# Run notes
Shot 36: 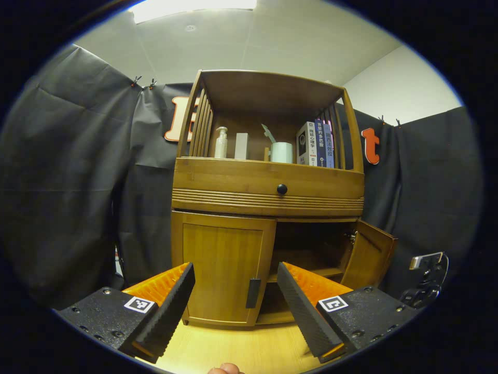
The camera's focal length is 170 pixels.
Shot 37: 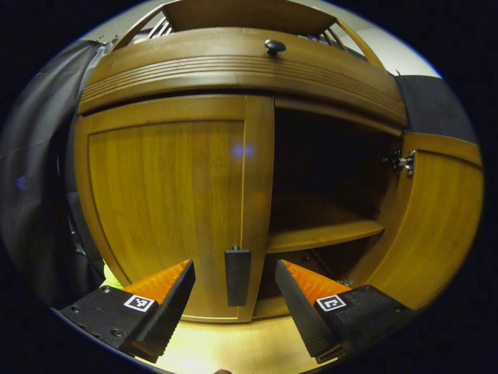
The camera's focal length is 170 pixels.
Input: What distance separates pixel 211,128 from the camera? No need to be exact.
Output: 15 centimeters.
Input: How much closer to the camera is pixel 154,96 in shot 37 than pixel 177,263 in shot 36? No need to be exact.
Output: 25 centimeters.
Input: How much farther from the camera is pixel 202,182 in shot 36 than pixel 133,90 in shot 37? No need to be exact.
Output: 27 centimeters.
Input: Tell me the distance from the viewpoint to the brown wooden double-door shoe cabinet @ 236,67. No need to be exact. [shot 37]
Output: 12 centimeters.
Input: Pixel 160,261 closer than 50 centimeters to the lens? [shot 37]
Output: Yes.
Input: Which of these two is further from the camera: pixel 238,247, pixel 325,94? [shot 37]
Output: Pixel 238,247.
